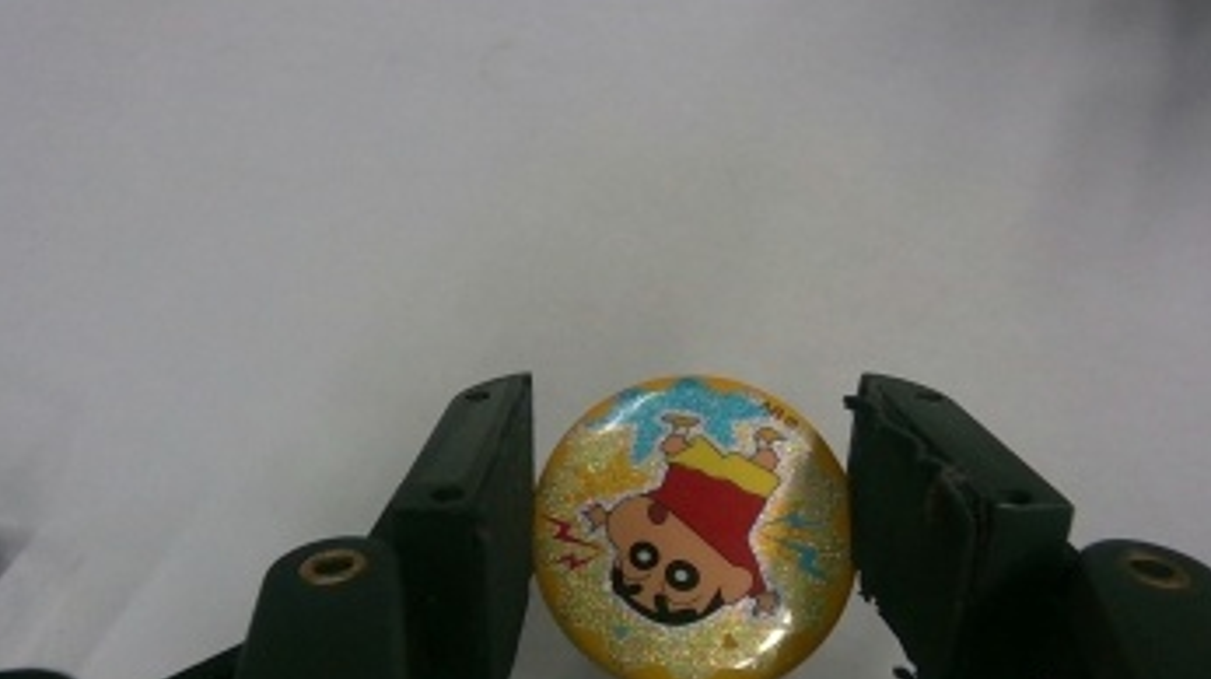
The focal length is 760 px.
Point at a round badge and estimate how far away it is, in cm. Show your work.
Pixel: (691, 498)
Opposite edges: (537, 539), (848, 539)
Size in pixels = 848 − 537 = 311 px
Actual size ≈ 3.7 cm
Depth = focal length × actual size / size in pixels = 760 × 3.7 / 311 = 9.0 cm
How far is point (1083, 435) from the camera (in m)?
0.143
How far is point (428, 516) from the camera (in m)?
0.071
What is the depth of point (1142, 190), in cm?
17.0
